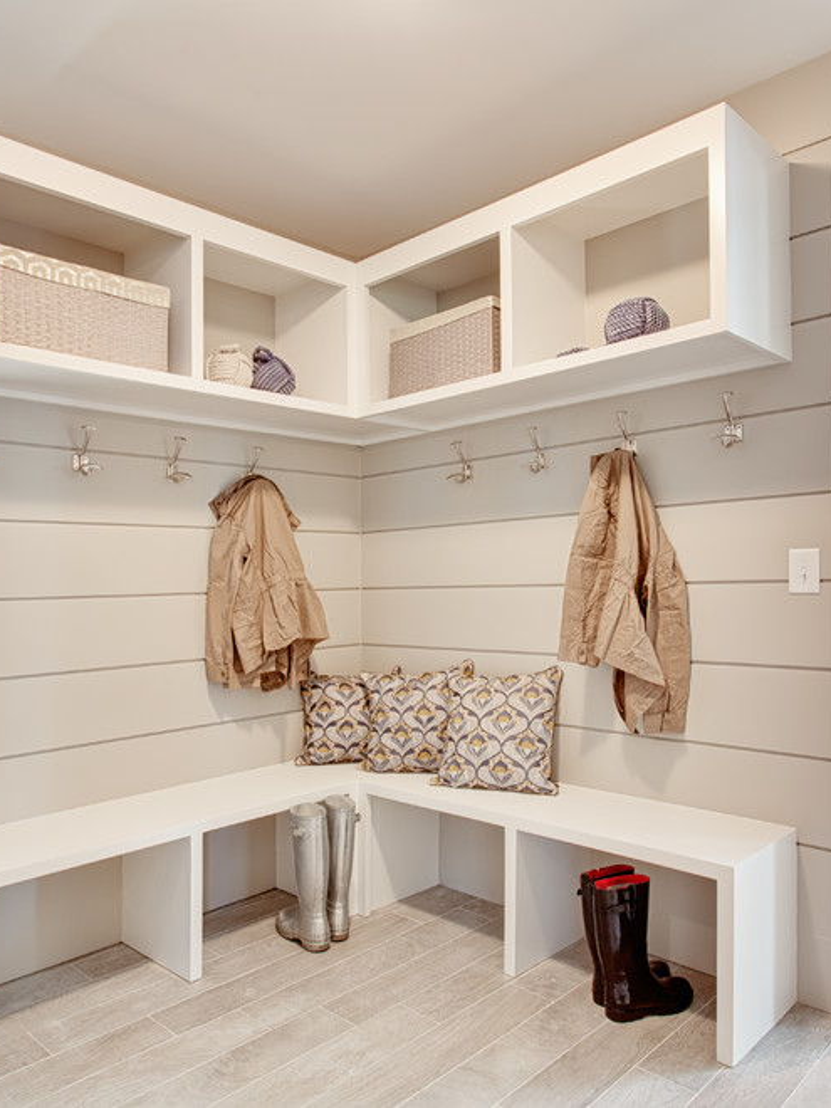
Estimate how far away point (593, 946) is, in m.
2.146
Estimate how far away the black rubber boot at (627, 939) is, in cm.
208.4
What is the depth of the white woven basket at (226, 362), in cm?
248.0
